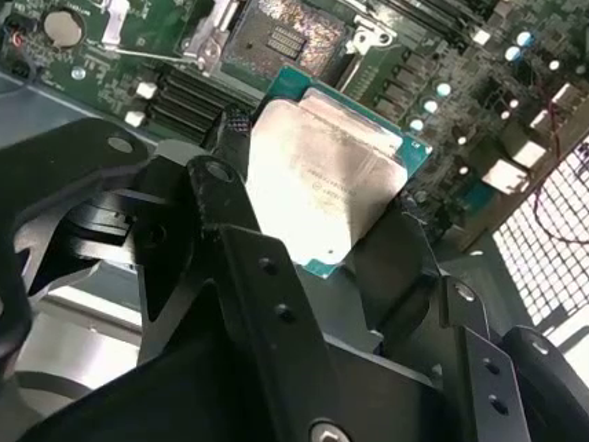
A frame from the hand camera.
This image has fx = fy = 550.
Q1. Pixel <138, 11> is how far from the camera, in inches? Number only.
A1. 11.5

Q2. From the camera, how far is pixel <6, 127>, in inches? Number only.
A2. 10.9

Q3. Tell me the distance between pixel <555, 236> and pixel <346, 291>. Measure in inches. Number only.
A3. 4.6

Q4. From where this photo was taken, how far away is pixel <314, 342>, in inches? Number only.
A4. 3.0

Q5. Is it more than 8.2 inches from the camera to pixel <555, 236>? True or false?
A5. True

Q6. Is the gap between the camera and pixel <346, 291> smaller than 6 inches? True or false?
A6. False

